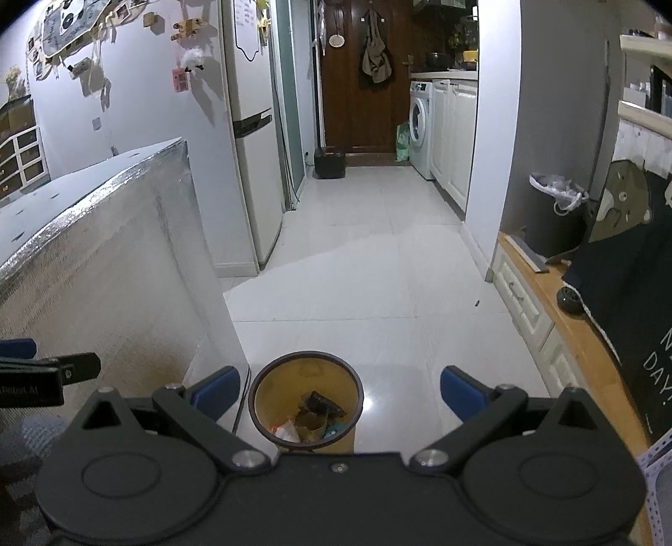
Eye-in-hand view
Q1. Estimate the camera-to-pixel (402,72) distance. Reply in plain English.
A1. It's 8 feet away.

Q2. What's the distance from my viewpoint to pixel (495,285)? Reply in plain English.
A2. About 4 feet.

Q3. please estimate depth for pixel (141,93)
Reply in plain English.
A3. I'd say 3 feet.

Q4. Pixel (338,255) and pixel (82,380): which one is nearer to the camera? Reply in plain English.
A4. Pixel (82,380) is nearer the lens.

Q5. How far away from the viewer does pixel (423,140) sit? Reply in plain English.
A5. Close to 7 feet.

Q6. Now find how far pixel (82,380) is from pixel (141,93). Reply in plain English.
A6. Around 4 feet.

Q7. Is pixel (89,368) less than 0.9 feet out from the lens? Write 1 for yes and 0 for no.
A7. 1

